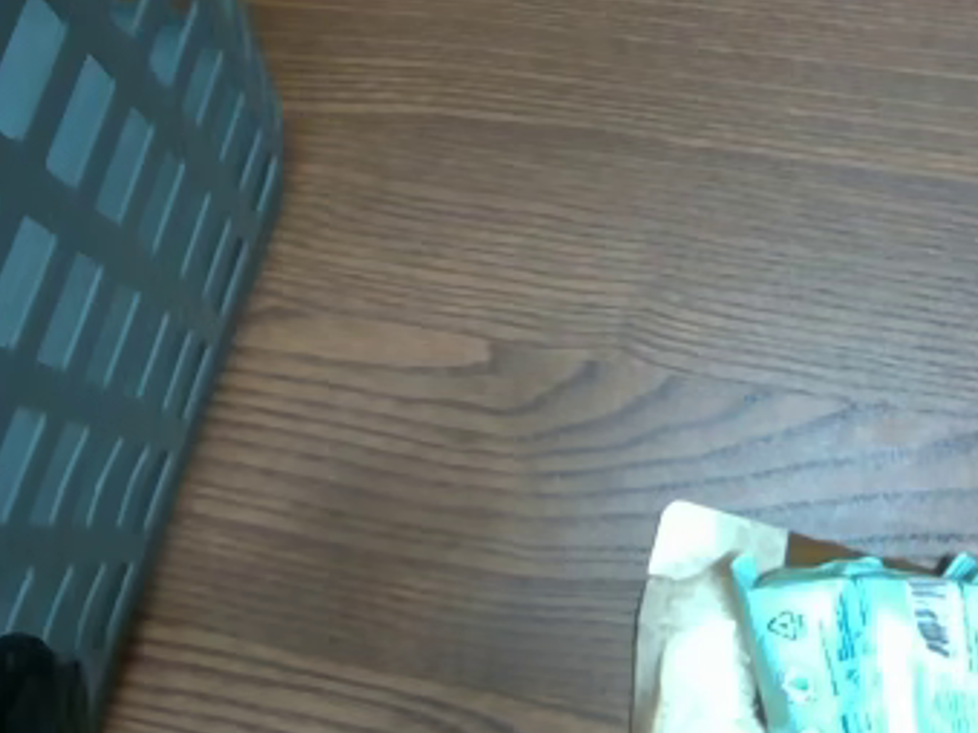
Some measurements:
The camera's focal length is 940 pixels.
### Would the gripper still be short of the green packet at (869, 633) after advancing 61 millimeters in the direction it points?
yep

### How far should the hand move laterally to line up with the green packet?
108 millimeters to the right

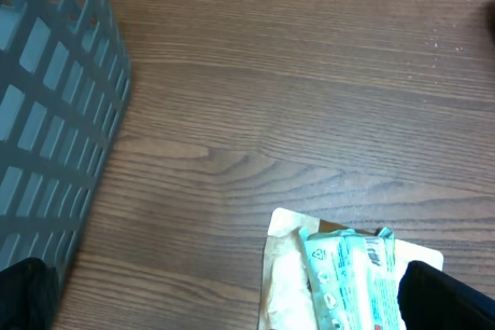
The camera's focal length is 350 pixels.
### Would the gripper still be short of the green packet after advancing 70 millimeters in the direction it points?
yep

### How far should the hand move laterally to line up with the green packet?
108 millimeters to the right

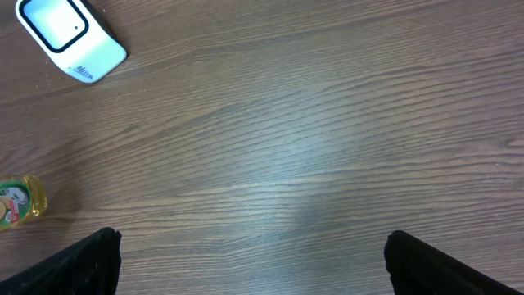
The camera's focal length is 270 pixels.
### Would the gripper still be short of the small bottle after advancing 110 millimeters in the direction it points?
yep

### How far should the hand move laterally to line up with the small bottle?
297 millimeters to the left

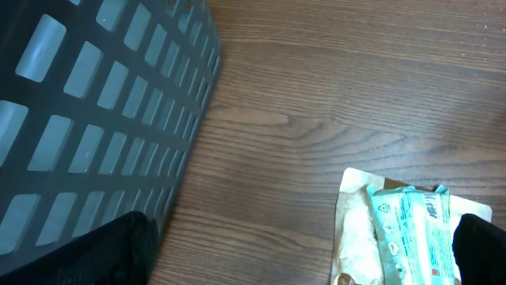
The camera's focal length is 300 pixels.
### Would the gripper still be short of the green packet after advancing 240 millimeters in the direction it points?
nope

### How far should the hand move laterally to line up with the green packet?
108 millimeters to the right

